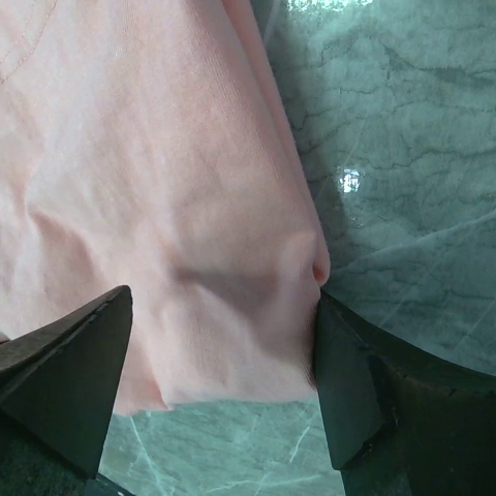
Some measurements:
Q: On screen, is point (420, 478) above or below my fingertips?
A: Below.
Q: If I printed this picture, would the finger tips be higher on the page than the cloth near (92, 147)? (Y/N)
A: N.
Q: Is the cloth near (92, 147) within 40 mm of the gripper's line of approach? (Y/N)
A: N.
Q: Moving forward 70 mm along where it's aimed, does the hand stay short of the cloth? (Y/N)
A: N.
